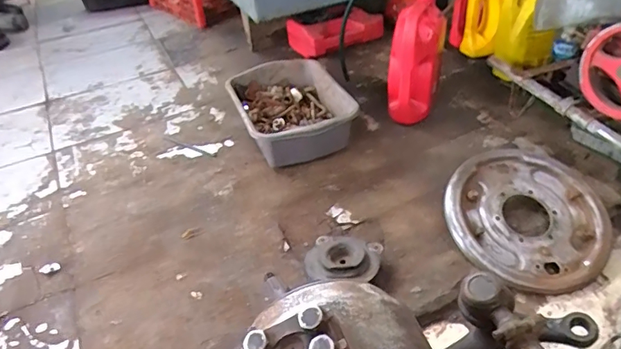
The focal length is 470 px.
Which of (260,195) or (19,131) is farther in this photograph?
(19,131)

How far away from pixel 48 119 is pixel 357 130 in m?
0.789

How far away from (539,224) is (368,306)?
621 millimetres

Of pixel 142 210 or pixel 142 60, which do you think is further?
pixel 142 60

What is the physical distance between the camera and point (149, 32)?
1.395 m

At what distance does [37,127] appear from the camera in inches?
46.66

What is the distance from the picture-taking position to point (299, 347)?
1.120ft

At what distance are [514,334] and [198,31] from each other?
4.225 ft

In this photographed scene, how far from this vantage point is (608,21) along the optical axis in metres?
0.905

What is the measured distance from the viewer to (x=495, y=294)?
1.391 ft

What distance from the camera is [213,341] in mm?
758

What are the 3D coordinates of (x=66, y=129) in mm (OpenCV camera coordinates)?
(-596, -109, 1150)

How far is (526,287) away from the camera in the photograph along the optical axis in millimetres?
794

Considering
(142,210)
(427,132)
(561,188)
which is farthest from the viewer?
(427,132)

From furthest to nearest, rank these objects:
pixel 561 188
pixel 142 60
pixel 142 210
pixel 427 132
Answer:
1. pixel 142 60
2. pixel 427 132
3. pixel 142 210
4. pixel 561 188

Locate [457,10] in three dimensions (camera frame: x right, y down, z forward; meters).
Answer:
(0.387, -0.433, 1.244)

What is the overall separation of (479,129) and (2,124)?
115.7 cm

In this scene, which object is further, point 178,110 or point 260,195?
point 178,110

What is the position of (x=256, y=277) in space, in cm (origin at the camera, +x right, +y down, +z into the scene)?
(-9.8, 18.8, 85.8)

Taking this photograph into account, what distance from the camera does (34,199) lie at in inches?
39.44

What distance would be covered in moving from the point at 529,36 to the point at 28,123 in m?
1.245

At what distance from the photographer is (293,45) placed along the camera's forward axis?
1.324 m

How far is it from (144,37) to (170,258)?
77.8 cm
